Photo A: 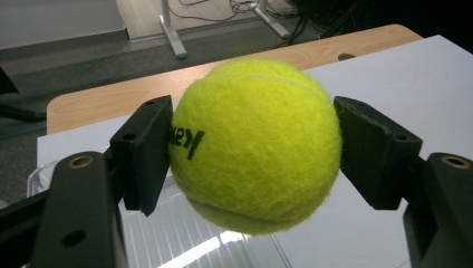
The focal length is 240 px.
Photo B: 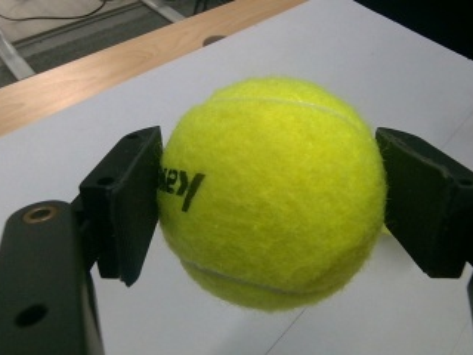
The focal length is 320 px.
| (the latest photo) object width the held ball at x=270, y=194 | 6.4 cm |
